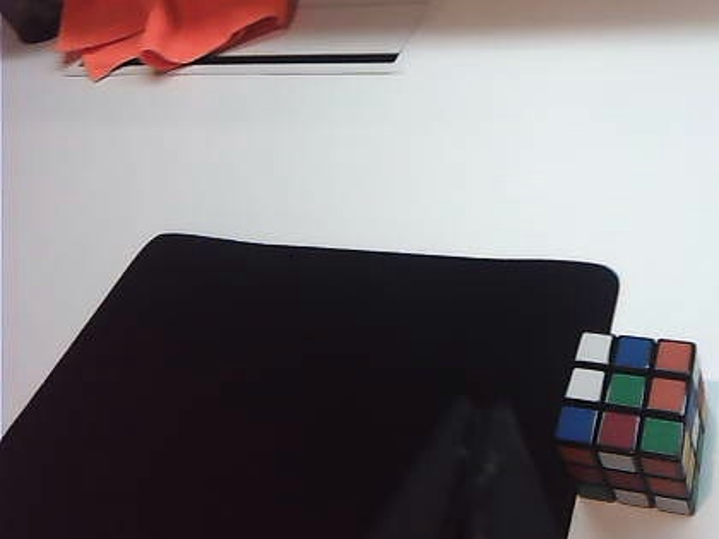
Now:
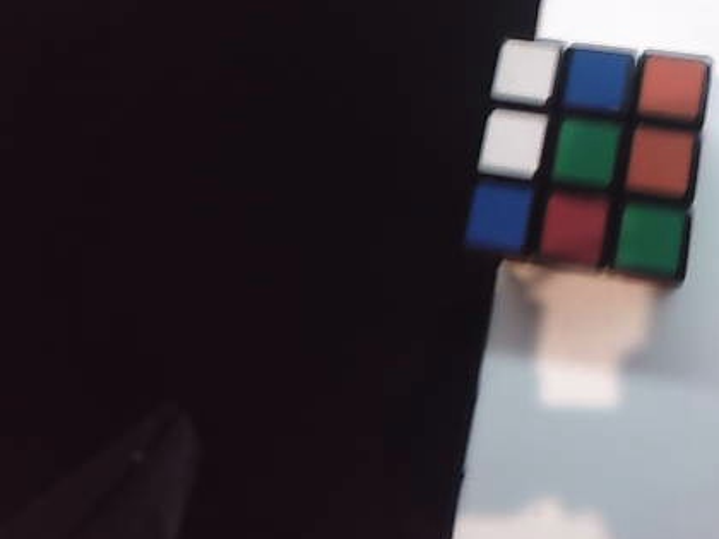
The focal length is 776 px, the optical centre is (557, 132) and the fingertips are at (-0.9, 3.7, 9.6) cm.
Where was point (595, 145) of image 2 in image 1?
[631, 385]
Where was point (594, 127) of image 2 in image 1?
[631, 376]
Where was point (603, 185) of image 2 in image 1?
[637, 405]
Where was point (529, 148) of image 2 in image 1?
[595, 386]
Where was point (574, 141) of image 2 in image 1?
[619, 383]
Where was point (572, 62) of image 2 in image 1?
[620, 343]
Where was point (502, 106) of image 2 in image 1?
[580, 366]
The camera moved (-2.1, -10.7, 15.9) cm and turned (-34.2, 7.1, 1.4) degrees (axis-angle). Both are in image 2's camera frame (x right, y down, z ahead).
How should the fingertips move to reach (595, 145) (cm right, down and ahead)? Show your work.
Same point in image 1: (631, 385)
Lens distortion: small
Without the rotation = (631, 385) rotated by (34.2, -7.1, -1.4) degrees = (532, -94)
Parallax in y = -94 − 145 = -239 px
Pixels from centre = -94 − 132 = -226 px
Depth = (focal length × move down − pixels from centre × move ahead) ÷ parallax = (776 × (-10.7) − (-226) × 15.9) ÷ (-239) = (-8303.2 − (-3593.4)) ÷ (-239) = -4709.8 ÷ (-239) = 19.7 cm
Right of the camera = (x − centre x) × depth ÷ focal length = (595 − 557) × 19.7 ÷ 776 = 1.0 cm
Down from the camera = (y − centre y) × depth ÷ focal length = (145 − 132) × 19.7 ÷ 776 = 0.3 cm
From the fingertips = (right, down, depth) − fingertips = (1.0, 0.3, 19.7) − (-0.9, 3.7, 9.6) = (1.9, -3.4, 10.1) cm
Would the fingertips close on that exact spot? no
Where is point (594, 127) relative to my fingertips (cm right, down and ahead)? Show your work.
Same point in image 1: (631, 376)
Lens distortion: small
Without the rotation = (631, 376) rotated by (34.2, -7.1, -1.4) degrees = (532, -103)
Parallax in y = -103 − 127 = -230 px
Pixels from centre = -103 − 132 = -235 px
Depth = (focal length × move down − pixels from centre × move ahead) ÷ parallax = (776 × (-10.7) − (-235) × 15.9) ÷ (-230) = (-8303.2 − (-3736.5)) ÷ (-230) = -4566.7 ÷ (-230) = 19.9 cm
Right of the camera = (x − centre x) × depth ÷ focal length = (594 − 557) × 19.9 ÷ 776 = 0.9 cm
Down from the camera = (y − centre y) × depth ÷ focal length = (127 − 132) × 19.9 ÷ 776 = -0.1 cm
From the fingertips = (right, down, depth) − fingertips = (0.9, -0.1, 19.9) − (-0.9, 3.7, 9.6) = (1.8, -3.8, 10.3) cm
Would the fingertips close on that exact spot? no
